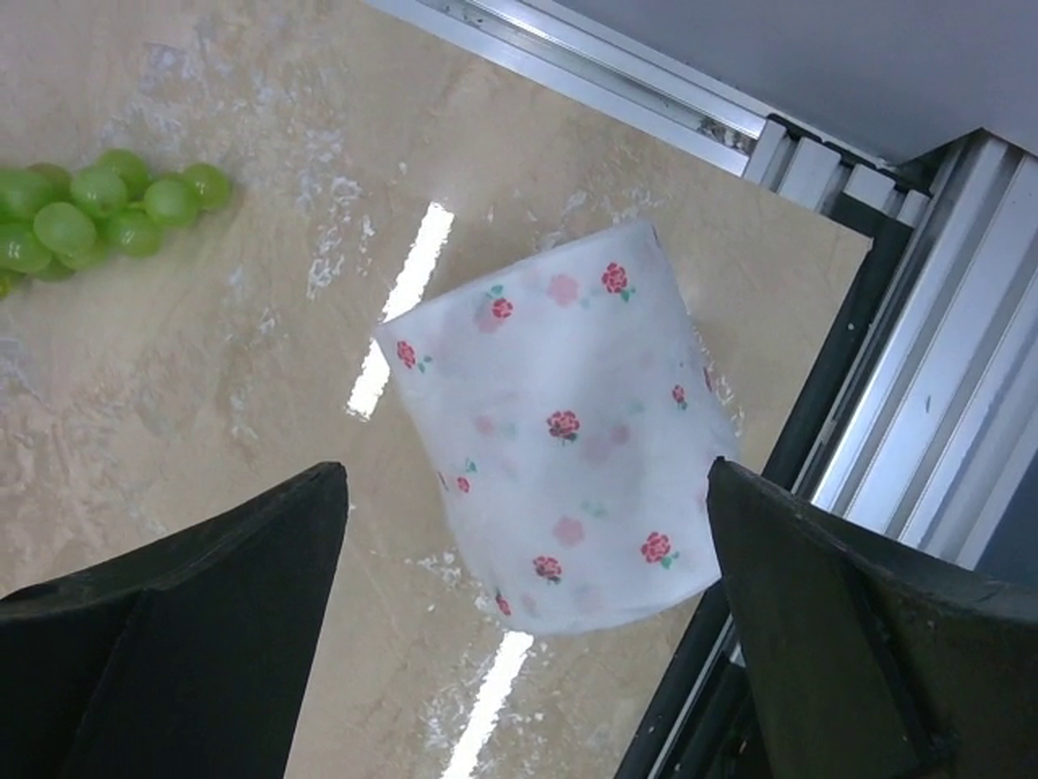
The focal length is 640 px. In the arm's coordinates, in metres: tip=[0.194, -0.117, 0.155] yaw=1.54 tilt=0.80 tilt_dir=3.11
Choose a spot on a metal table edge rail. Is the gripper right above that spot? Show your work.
Metal table edge rail: at (909, 374)
Going straight down, the gripper lands at: (527, 450)
Error right in the image ≈ 0.177 m
Error up in the image ≈ 0.019 m
Image right, in the arm's axes = (cos(yaw), sin(yaw)) = (cos(1.54), sin(1.54)) = (0.031, 1.000)
Image up, in the arm's axes = (-sin(yaw), cos(yaw)) = (-1.000, 0.031)
Move = error right × image right + error up × image up = 0.177 × (0.031, 1.000) + 0.019 × (-1.000, 0.031) = (-0.014, 0.178) m
Target = tip + move = (0.194, -0.117) + (-0.014, 0.178) = (0.180, 0.061) m
Distance to move = √((-0.014)² + 0.178²) = 0.179 m
Lined up (within 0.02 m)? 0.179 ≥ 0.02, so no
